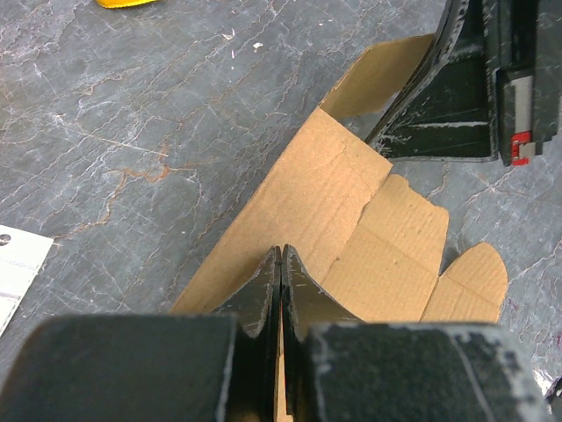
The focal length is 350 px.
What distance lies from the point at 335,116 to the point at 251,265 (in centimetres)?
16.0

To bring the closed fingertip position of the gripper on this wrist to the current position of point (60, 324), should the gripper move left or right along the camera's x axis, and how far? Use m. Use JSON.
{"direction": "left", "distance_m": 0.021}

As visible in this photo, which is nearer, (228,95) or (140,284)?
(140,284)

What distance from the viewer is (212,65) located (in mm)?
273

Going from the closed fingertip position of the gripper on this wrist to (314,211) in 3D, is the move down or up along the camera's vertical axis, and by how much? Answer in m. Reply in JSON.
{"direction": "up", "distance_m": 0.020}

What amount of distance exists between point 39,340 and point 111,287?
0.670 feet

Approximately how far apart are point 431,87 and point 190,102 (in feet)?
0.556

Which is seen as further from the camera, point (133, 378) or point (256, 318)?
point (256, 318)

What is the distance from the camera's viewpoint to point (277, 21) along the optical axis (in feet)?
0.972

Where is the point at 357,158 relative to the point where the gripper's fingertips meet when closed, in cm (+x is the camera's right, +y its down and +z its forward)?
(3.8, -4.6, 2.4)

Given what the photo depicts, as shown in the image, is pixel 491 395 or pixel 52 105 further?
pixel 52 105

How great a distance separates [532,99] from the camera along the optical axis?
15.9 centimetres

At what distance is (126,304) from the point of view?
0.704 feet

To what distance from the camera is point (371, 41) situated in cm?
31.0

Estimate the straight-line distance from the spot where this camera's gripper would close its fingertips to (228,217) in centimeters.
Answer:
10.1

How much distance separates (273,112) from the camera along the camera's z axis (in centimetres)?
27.1

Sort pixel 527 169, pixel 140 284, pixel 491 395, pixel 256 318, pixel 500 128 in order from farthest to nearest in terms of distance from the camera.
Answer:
pixel 527 169 > pixel 140 284 > pixel 500 128 > pixel 256 318 > pixel 491 395

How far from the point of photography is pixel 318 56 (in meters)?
0.294

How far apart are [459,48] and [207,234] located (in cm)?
18.1

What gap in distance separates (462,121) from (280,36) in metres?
0.175

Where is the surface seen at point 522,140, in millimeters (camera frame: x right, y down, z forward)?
(120, -36, 172)

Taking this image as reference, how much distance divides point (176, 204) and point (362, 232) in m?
0.135

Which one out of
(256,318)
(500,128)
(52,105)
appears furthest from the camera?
(52,105)

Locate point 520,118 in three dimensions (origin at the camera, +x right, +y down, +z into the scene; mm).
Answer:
(114, -46, 166)

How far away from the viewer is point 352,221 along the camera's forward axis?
0.544ft

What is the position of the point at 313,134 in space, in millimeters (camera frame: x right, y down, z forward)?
(13, -38, 170)

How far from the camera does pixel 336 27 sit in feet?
1.006
